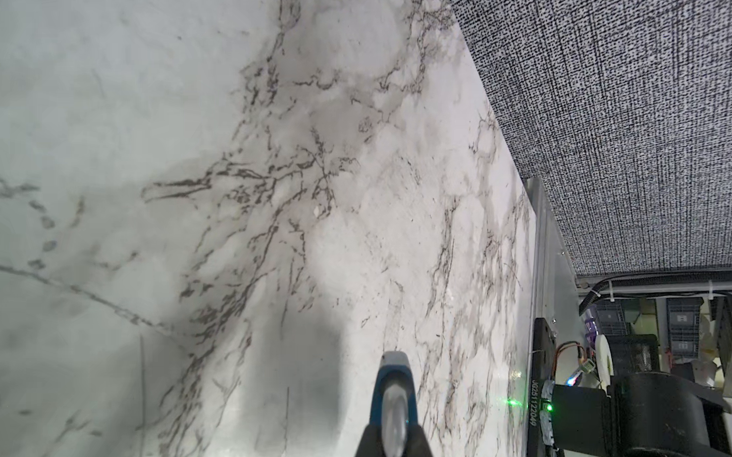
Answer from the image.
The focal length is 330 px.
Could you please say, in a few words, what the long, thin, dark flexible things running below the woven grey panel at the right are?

Black cables

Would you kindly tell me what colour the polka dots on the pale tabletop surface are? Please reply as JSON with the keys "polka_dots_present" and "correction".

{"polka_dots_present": false, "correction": "The pale surface has dark, irregular marble-like veins rather than polka dots."}

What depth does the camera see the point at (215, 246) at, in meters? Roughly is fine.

About 0.12 metres from the camera.

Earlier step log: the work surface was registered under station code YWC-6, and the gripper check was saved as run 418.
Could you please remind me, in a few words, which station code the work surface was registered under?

Station code YWC-6

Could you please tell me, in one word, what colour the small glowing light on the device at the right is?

Green

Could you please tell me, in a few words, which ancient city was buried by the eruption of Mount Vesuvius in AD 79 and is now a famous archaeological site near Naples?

Pompeii

